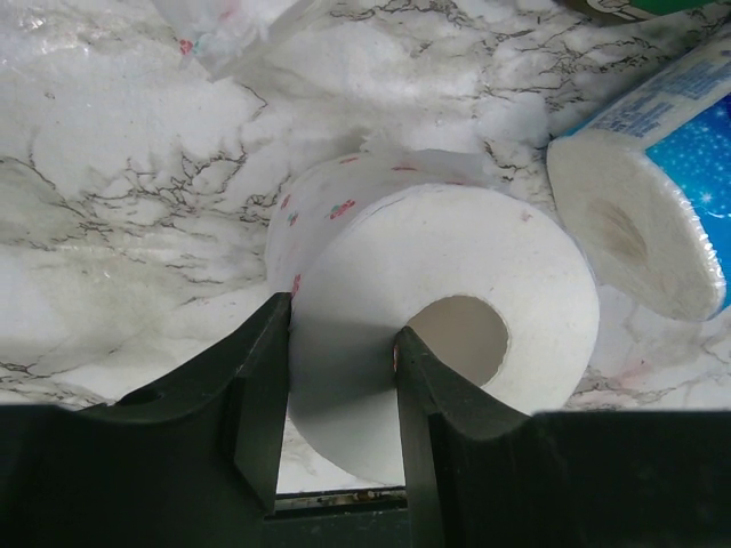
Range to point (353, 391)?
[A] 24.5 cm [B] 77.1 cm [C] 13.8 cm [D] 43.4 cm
[C] 13.8 cm
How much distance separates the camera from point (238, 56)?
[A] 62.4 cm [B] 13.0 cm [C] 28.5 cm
[B] 13.0 cm
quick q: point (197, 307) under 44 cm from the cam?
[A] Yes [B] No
[A] Yes
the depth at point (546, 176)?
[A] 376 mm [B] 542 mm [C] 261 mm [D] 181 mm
[C] 261 mm
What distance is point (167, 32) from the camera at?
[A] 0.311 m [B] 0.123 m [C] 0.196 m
[C] 0.196 m
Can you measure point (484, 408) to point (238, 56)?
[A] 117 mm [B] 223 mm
[A] 117 mm
